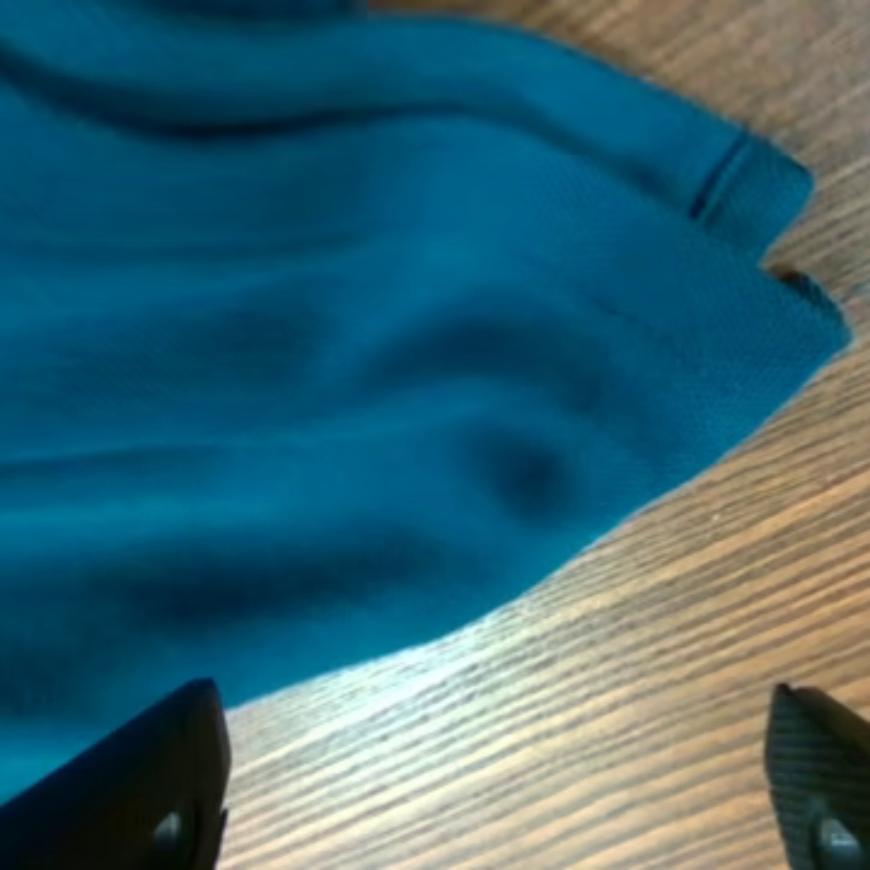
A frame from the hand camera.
Ignoring sideways offset, the blue fabric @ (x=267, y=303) is ahead of the fingertips along the approach axis by 2 inches.
For alignment with the blue fabric, the direction of travel is left.
